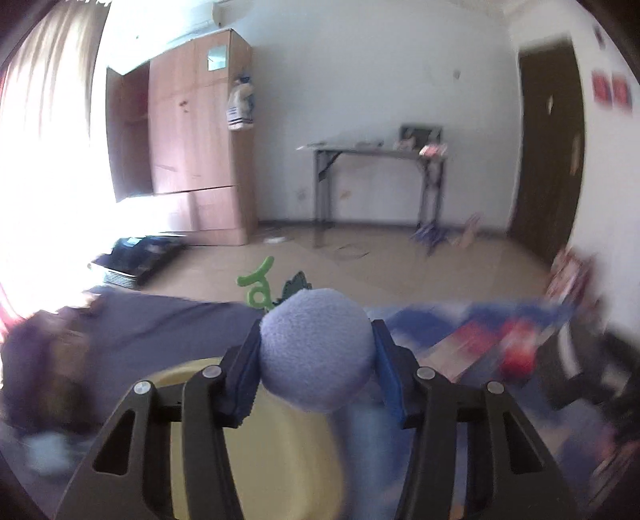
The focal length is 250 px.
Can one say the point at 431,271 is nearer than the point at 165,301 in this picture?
No

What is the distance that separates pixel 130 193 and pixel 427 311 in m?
2.426

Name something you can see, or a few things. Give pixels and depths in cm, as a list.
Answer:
- pale blue foam ball [316,352]: 9.3 cm

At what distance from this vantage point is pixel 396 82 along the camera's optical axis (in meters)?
1.516

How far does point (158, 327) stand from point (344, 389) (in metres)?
0.428

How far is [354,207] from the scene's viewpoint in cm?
200.0

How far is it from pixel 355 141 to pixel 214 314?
5.853 feet

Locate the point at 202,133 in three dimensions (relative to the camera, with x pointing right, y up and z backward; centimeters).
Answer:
(-80.5, 90.5, -139.8)

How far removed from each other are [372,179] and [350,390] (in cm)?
197.0

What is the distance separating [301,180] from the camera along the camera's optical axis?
1.939m

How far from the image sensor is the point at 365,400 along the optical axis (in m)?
0.281

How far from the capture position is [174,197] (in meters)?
1.632

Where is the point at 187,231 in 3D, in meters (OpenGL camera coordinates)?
(-1.041, 0.263, -1.754)

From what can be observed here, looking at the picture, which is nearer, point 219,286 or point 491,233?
point 219,286

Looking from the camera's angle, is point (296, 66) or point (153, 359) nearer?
point (153, 359)

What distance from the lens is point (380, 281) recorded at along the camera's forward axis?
1.394 metres

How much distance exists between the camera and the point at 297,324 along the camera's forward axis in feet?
0.327

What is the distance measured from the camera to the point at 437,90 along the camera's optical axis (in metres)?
1.495
